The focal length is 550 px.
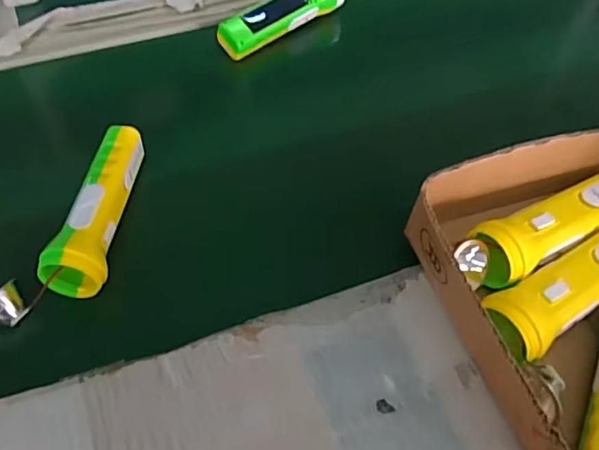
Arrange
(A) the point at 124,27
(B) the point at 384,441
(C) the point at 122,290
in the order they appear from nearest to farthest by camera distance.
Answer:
1. (B) the point at 384,441
2. (C) the point at 122,290
3. (A) the point at 124,27

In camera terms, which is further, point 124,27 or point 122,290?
point 124,27

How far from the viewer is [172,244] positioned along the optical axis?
61.1 cm

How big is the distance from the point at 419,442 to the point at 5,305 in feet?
1.05

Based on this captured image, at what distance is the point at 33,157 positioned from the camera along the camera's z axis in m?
0.74

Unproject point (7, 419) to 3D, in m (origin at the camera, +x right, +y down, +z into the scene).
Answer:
(-0.201, 0.133, 0.365)

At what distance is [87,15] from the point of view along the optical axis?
25.19 inches

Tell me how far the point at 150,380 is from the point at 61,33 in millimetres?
445

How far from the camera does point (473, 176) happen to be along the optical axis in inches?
17.19

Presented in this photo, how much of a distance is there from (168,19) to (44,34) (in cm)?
14.4

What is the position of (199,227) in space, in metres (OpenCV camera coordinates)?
(-0.123, 0.003, 0.660)

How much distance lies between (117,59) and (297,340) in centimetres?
60.6

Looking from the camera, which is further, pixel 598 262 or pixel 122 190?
pixel 122 190

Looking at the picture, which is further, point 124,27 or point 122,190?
point 124,27

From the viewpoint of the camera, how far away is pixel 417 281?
0.46 metres

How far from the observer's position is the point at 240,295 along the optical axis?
2.317ft

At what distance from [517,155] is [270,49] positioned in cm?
33.8

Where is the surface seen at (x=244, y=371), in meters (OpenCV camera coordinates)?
(-0.040, 0.107, 0.398)

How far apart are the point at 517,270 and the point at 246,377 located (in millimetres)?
213

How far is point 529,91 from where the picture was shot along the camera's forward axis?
1030mm

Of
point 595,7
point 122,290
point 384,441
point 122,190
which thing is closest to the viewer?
point 384,441

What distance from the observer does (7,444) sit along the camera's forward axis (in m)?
0.35

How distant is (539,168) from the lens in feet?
1.48
